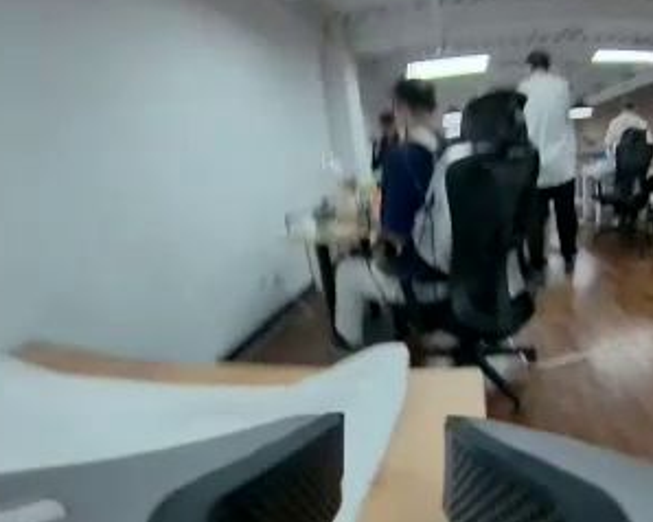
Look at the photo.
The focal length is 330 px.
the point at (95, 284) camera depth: 1.4 m
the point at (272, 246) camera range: 2.7 m
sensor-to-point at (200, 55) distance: 1.9 m
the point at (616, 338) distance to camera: 1.4 m
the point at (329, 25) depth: 3.4 m
